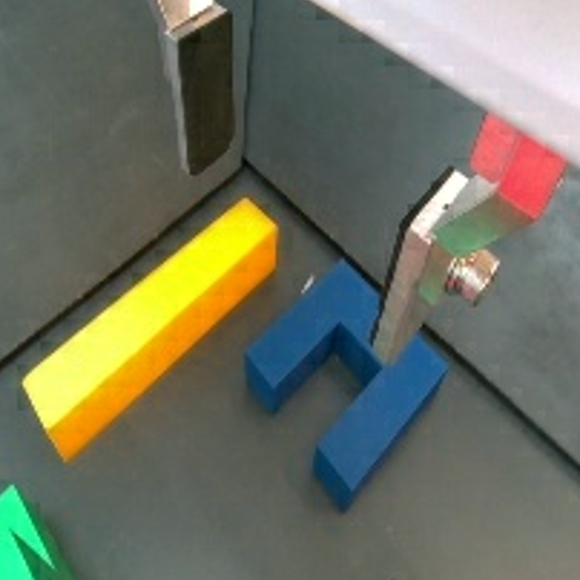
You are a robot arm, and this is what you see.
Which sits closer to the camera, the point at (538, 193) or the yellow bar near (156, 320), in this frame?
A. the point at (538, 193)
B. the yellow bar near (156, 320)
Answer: A
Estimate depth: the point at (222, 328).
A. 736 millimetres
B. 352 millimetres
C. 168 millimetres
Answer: B
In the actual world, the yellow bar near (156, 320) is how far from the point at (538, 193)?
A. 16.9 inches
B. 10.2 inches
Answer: B
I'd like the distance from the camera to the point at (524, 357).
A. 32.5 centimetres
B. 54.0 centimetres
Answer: A
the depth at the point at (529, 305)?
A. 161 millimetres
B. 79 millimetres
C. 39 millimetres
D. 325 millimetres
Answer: D
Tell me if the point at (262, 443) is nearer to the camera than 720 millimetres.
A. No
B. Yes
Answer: B
